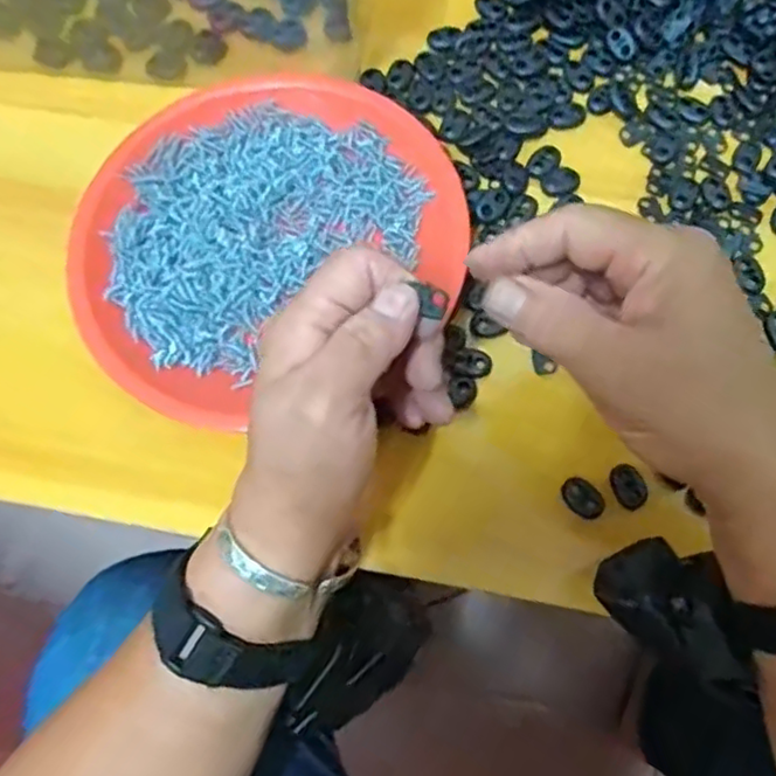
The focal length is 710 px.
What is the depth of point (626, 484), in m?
0.339
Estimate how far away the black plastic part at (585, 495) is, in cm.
34.3
